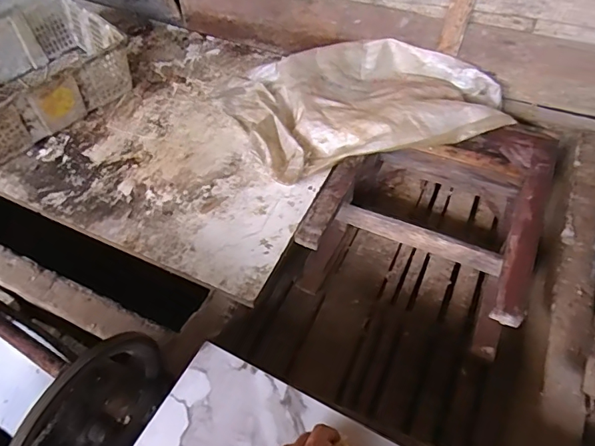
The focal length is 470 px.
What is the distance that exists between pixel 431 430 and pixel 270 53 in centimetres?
112.5

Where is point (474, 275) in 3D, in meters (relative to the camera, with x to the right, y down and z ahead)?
(0.436, 0.129, 1.156)

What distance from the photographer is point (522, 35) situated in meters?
1.19

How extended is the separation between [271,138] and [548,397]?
32.24 inches

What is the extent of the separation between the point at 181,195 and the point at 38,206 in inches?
13.23

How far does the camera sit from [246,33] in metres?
1.50

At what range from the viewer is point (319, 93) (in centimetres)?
119.2

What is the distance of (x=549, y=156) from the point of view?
43.09 inches

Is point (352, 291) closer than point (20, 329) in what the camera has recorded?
No

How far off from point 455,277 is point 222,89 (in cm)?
81.3

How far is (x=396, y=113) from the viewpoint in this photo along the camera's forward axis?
1.09 meters

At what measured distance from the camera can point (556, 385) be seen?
33.10 inches

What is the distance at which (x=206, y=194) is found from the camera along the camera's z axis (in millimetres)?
1124

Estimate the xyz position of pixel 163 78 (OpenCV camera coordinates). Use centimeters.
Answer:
(-39.9, -43.2, 139.4)

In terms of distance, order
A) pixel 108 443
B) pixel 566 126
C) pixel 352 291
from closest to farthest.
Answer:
pixel 108 443 < pixel 352 291 < pixel 566 126

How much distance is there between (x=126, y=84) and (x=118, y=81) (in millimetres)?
29

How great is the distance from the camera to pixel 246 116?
1.27 metres

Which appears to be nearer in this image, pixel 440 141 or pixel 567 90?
pixel 440 141

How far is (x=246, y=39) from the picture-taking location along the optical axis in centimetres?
151.3

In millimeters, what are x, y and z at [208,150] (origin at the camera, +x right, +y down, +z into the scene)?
(-231, -188, 1217)

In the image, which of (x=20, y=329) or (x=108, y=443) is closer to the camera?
(x=20, y=329)

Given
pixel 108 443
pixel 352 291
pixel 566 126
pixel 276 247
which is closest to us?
pixel 108 443

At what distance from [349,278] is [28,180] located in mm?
828
